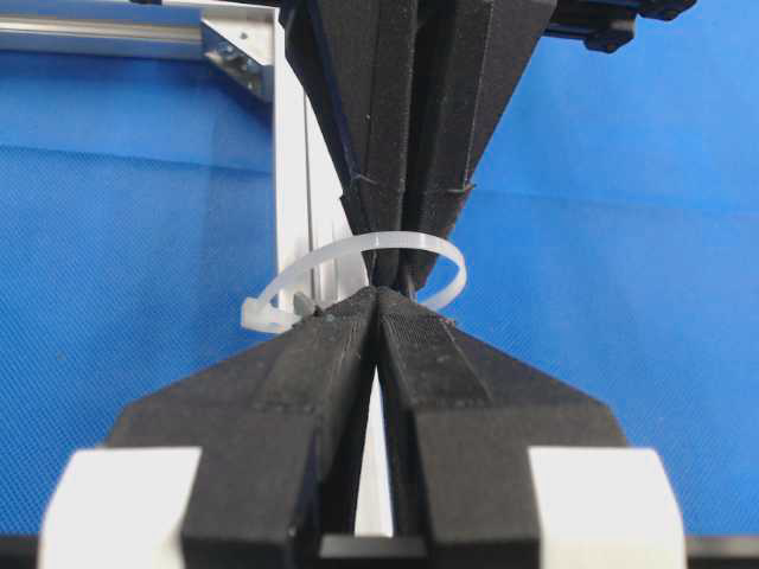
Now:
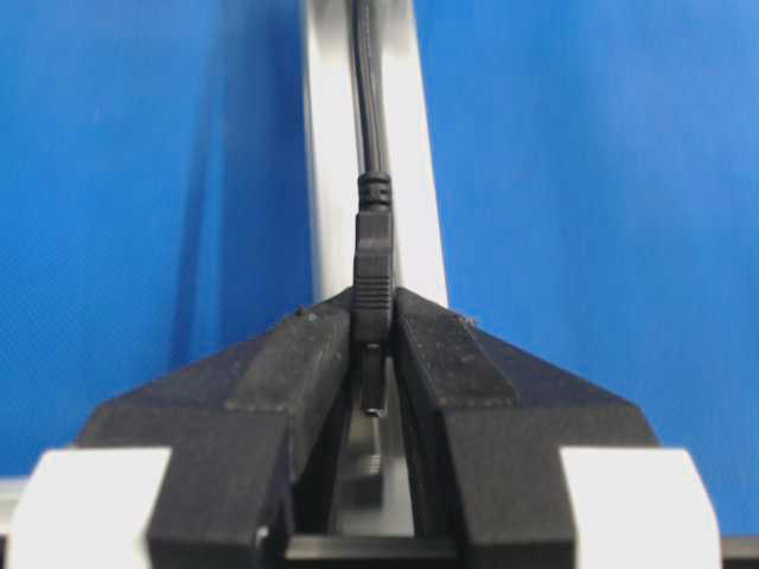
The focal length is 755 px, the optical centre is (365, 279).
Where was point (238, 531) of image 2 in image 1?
on the gripper
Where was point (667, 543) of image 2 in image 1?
on the gripper
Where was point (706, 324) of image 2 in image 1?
out of view
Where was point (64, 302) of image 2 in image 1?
out of view
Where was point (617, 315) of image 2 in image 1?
out of view
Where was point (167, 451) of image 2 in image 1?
on the gripper
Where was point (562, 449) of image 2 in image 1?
on the gripper
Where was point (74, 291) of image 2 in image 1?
out of view
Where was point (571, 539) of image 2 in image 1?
on the gripper
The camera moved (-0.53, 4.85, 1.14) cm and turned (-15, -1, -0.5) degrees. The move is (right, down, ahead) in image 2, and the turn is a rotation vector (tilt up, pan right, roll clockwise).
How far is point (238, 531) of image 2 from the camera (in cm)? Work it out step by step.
Same point in image 1: it moves with the camera, so can't triangulate
Depth ≈ 6.0 cm
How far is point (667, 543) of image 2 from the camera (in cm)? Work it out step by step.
Same point in image 1: it moves with the camera, so can't triangulate
Depth ≈ 6.0 cm
